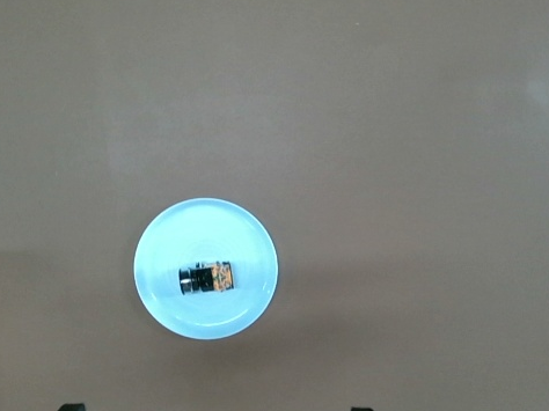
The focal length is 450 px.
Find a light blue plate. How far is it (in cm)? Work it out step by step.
Location: (204, 229)
Endpoints: (134, 268), (277, 268)
Apparent span = 277 - 134 = 143 px
Actual span ~ 18.4 cm
Depth = focal length * actual span / apparent span = 450 * 18.4 / 143 = 57.9 cm
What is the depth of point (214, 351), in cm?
61.2
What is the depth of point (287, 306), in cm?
60.8
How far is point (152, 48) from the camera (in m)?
0.552
